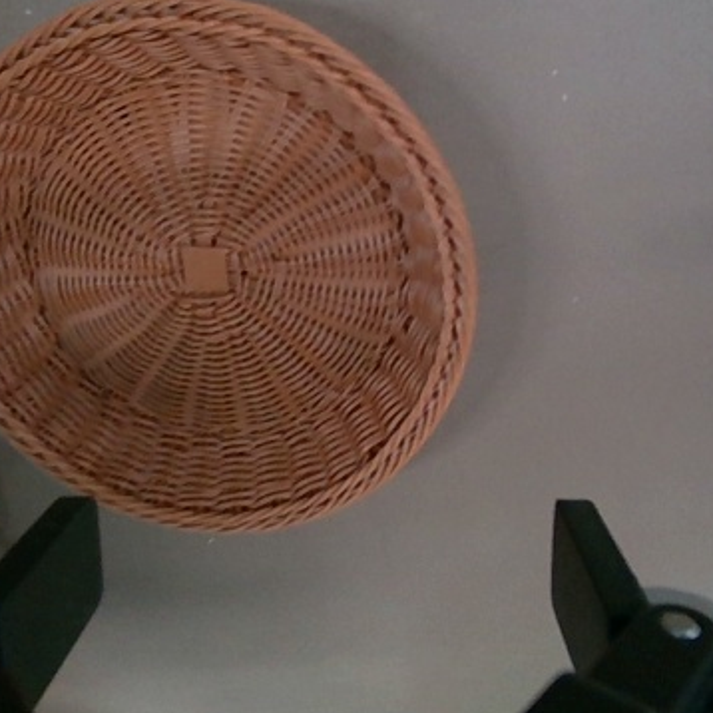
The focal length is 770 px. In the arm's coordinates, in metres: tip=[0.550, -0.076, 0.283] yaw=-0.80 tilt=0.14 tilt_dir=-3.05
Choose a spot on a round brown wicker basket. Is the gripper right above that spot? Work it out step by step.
Round brown wicker basket: at (198, 259)
Spot straight below the gripper: (405, 230)
Error right in the image ≈ -0.118 m
Error up in the image ≈ -0.021 m
Image right, in the arm's axes = (cos(yaw), sin(yaw)) = (cos(-0.80), sin(-0.80)) = (0.697, -0.717)
Image up, in the arm's axes = (-sin(yaw), cos(yaw)) = (0.717, 0.697)
Move = error right * image right + error up * image up = -0.118 * (0.697, -0.717) + (-0.021) * (0.717, 0.697) = (-0.097, 0.070) m
Target = tip + move = (0.550, -0.076) + (-0.097, 0.070) = (0.453, -0.006) m
Distance to move = sqrt((-0.097)^2 + 0.070^2) = 0.120 m
Lined up (within 0.02 m)? 0.120 >= 0.02, so no
